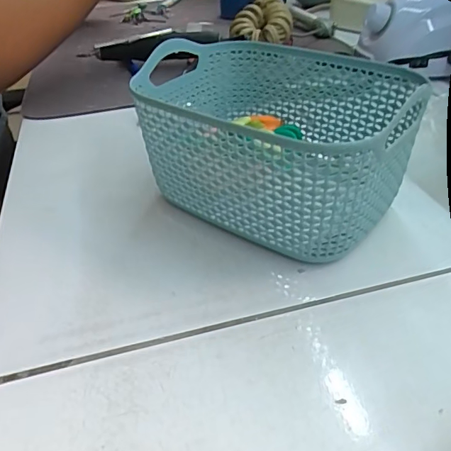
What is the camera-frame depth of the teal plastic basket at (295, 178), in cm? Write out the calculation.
Edge pixels: (129, 88), (431, 88)
Physical size across the view ≈ 19.4 cm
Size in the image = 431 - 129 = 302 px
Focal length ≈ 460 px
Distance from the camera = focal length · physical size / size in the image = 460 · 19.4 / 302 = 29.5 cm
